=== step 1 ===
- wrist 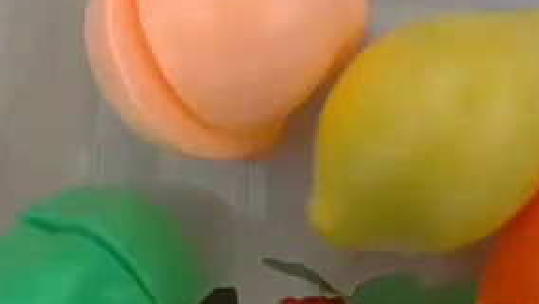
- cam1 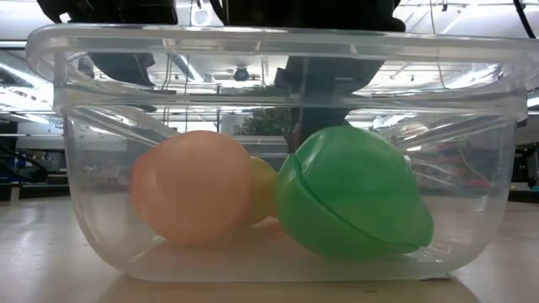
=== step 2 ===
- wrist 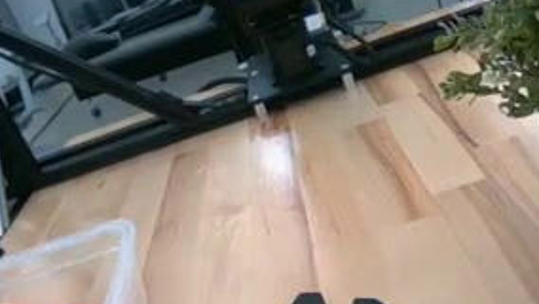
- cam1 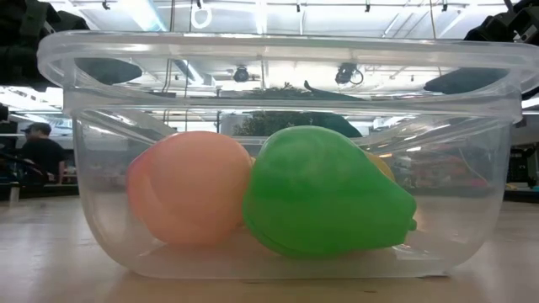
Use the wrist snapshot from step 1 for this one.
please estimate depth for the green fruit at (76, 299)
Looking through the camera, the green fruit at (76, 299) is about 0.110 m away.
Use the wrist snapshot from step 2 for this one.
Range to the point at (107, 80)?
Along the camera's viewing axis, the point at (107, 80) is 0.728 m out.
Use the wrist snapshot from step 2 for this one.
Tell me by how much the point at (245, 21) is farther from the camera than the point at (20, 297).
Taking the point at (20, 297) as the reference, the point at (245, 21) is farther away by 0.294 m.
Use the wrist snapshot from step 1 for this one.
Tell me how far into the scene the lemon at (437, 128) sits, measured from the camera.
The depth of the lemon at (437, 128) is 0.102 m.
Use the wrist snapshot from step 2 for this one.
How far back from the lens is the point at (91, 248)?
The point at (91, 248) appears at a camera distance of 0.410 m.
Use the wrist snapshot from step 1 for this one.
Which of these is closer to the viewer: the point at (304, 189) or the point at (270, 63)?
For the point at (304, 189) versus the point at (270, 63), closer to the camera is the point at (270, 63).
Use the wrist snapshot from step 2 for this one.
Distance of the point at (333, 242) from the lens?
The camera is separated from the point at (333, 242) by 0.435 m.
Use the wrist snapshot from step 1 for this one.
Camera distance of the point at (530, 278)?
The camera is separated from the point at (530, 278) by 0.101 m.
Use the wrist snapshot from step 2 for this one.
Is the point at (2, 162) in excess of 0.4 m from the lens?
Yep
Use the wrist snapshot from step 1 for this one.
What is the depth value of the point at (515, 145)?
The range from the camera to the point at (515, 145) is 0.103 m.
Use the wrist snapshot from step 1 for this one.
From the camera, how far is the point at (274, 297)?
The range from the camera to the point at (274, 297) is 0.148 m.
